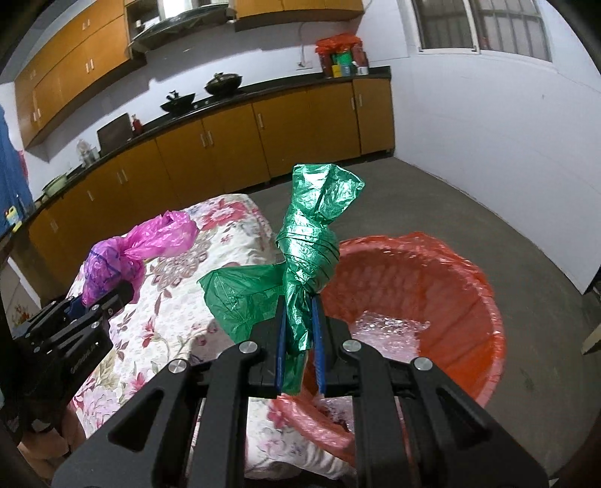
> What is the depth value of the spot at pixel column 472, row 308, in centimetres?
22.9 cm
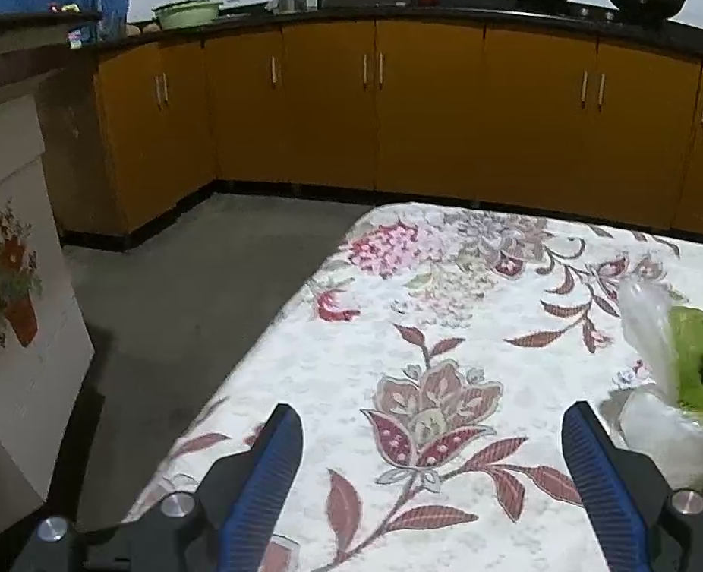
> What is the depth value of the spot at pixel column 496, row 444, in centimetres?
21.9 cm
